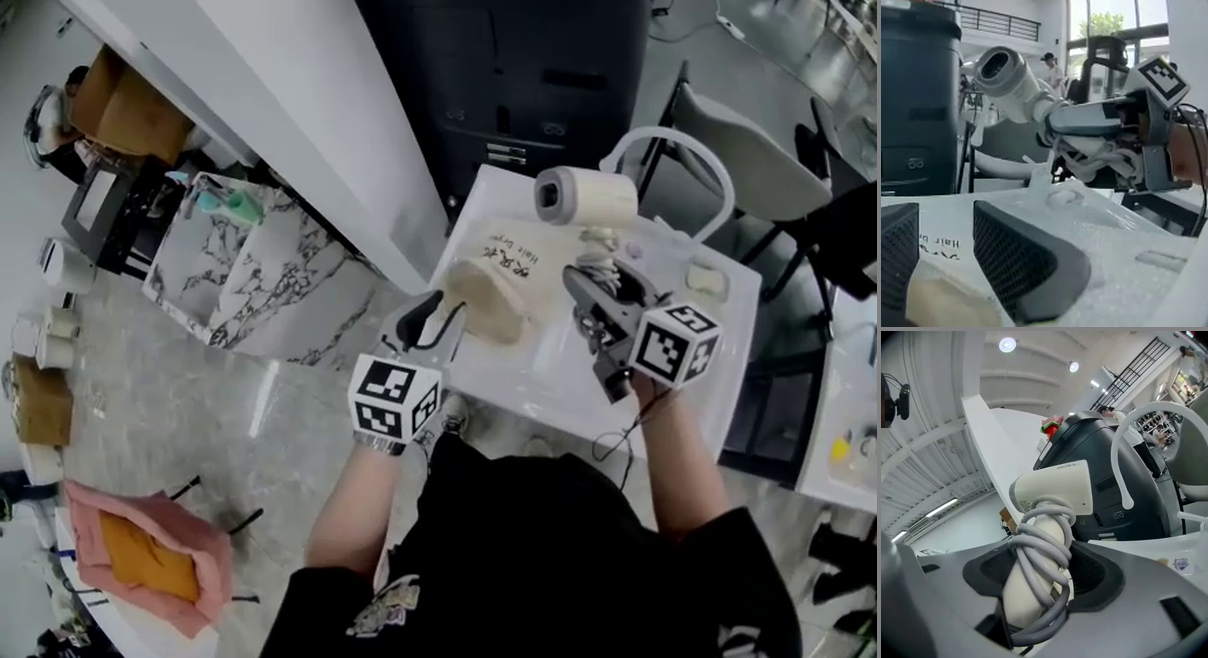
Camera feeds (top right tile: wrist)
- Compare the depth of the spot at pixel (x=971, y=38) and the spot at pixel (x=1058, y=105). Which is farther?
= spot at pixel (x=971, y=38)
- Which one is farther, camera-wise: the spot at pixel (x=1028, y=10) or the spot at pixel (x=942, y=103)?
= spot at pixel (x=1028, y=10)
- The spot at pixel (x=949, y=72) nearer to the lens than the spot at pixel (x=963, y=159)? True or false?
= True
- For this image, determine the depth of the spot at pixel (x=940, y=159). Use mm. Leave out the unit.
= 564
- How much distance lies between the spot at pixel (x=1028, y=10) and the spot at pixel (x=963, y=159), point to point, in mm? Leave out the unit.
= 7064
